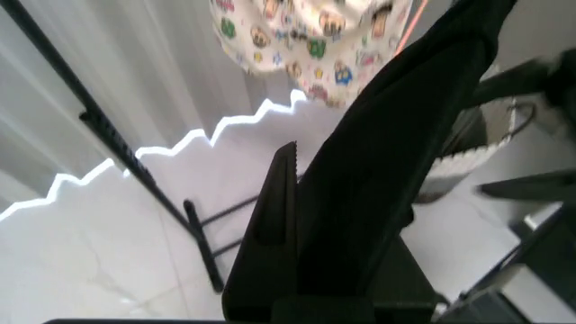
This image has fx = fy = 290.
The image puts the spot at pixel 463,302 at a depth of 38.5 cm.
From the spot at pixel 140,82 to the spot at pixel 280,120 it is 63.7 cm.
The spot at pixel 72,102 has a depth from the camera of 110.2 cm.
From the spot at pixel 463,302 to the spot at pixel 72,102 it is 133.8 cm.
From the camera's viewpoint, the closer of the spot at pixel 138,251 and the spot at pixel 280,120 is the spot at pixel 138,251.
